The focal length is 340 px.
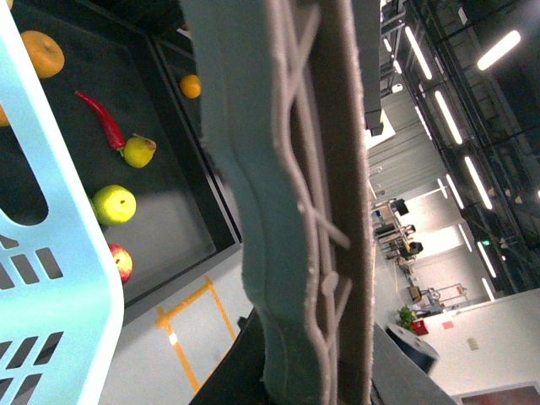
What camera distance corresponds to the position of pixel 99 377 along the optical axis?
0.187m

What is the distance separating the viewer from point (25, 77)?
18.8 centimetres

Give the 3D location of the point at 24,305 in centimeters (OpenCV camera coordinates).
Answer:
(-16.6, 6.7, 22.6)

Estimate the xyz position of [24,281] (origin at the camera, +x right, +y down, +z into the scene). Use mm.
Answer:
(-164, 51, 224)

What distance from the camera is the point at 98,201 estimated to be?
0.626m

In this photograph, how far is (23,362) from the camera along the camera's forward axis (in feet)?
0.678

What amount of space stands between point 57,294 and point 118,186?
47.2 centimetres

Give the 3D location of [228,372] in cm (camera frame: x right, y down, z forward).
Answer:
(-0.8, 3.1, 6.3)

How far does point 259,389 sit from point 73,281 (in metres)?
0.206

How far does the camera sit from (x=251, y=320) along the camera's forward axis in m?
0.076

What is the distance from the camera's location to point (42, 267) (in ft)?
0.717

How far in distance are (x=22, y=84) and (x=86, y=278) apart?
0.400 ft

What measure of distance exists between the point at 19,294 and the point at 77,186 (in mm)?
88

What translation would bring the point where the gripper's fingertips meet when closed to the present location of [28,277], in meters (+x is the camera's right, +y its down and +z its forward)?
(-0.171, 0.027, 0.123)

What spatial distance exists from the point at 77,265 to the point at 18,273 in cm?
4.0

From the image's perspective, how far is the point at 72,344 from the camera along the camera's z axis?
203mm

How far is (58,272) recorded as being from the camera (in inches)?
8.69

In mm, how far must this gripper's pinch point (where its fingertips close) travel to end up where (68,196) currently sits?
170

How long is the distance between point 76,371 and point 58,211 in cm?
9.5

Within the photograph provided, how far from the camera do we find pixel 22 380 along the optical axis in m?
0.198
